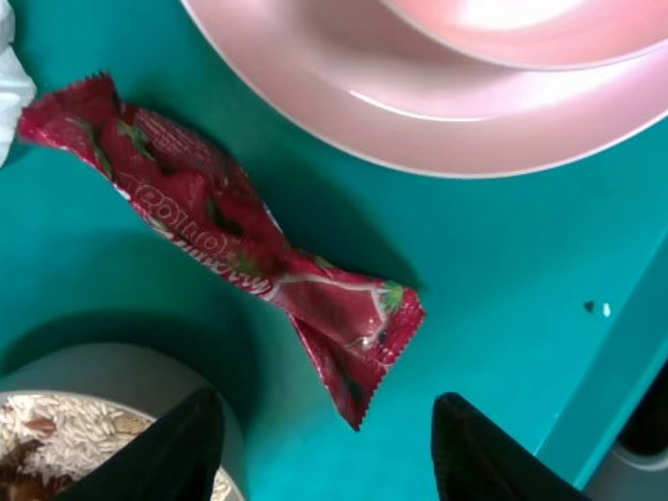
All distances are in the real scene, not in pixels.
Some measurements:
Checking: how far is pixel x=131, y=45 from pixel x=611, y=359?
21.1 centimeters

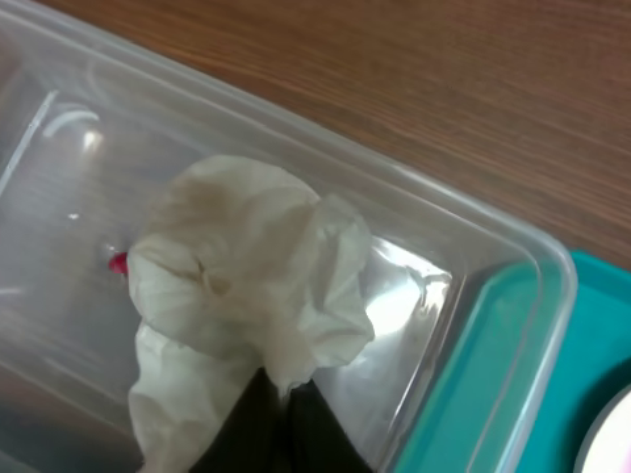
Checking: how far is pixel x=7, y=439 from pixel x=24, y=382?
3.6 centimeters

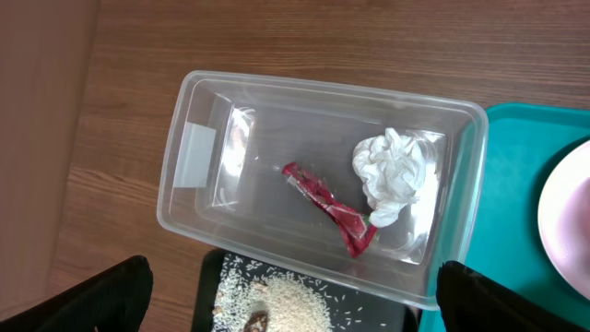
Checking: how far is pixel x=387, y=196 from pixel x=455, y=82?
16.8 centimeters

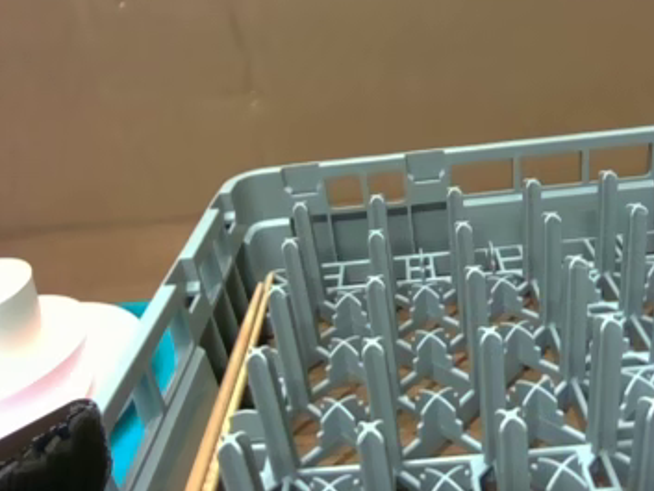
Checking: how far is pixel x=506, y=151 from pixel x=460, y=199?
5.1 centimeters

